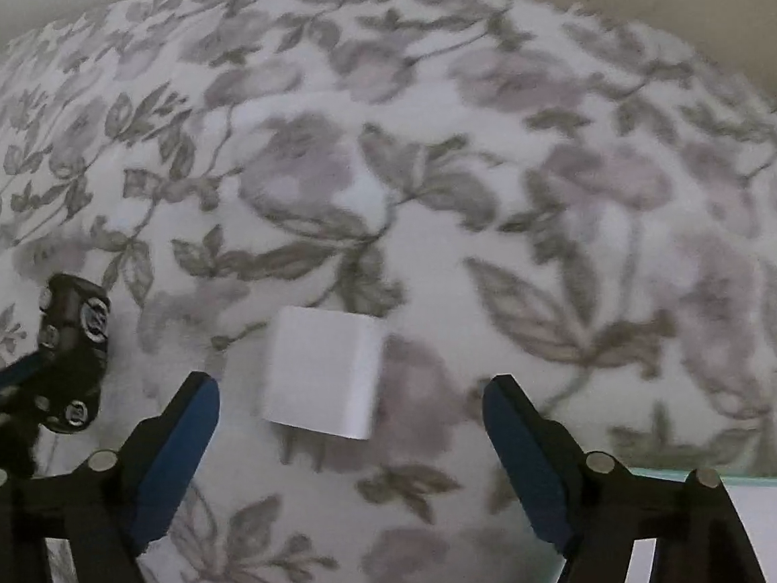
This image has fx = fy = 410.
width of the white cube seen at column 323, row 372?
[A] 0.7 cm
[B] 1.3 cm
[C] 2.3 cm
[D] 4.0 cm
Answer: D
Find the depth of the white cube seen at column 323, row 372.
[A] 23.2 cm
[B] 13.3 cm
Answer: B
